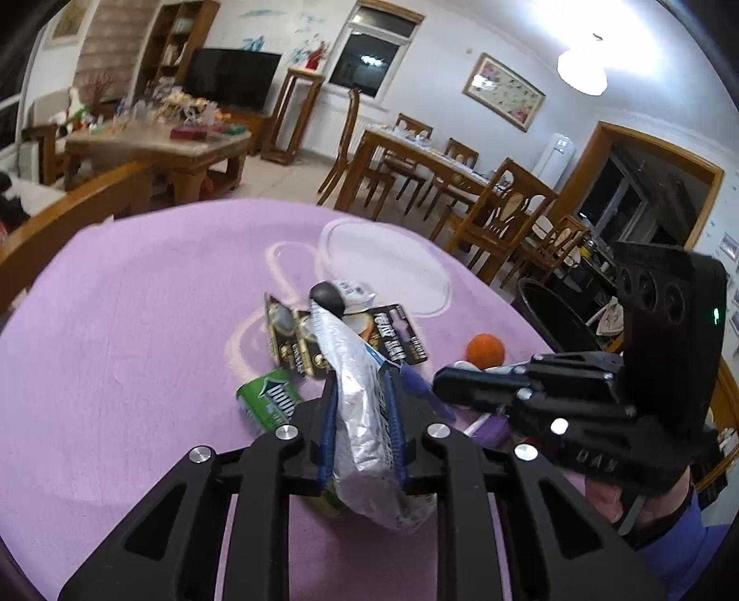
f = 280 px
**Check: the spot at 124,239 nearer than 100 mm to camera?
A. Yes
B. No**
B

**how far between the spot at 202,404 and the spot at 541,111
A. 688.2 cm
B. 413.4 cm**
B

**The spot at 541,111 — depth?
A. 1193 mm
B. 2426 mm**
B

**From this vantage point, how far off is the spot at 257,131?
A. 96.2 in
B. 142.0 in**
A

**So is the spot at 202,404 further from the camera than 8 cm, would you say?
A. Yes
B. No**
A

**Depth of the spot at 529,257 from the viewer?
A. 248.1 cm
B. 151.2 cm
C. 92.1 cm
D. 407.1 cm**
A

